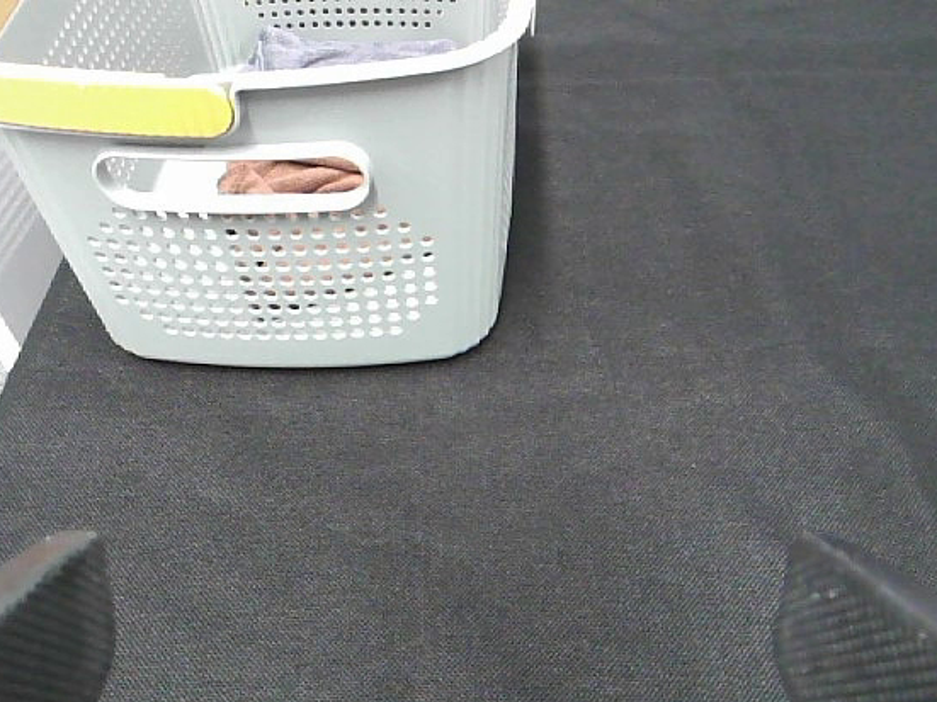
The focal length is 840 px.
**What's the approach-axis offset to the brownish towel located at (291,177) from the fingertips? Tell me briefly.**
About 35.0 cm.

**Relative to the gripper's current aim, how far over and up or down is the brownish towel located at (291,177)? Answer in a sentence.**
It needs 7.8 cm left and 1.0 cm up.

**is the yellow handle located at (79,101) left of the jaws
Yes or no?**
Yes.

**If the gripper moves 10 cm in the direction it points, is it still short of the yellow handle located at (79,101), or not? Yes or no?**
Yes.

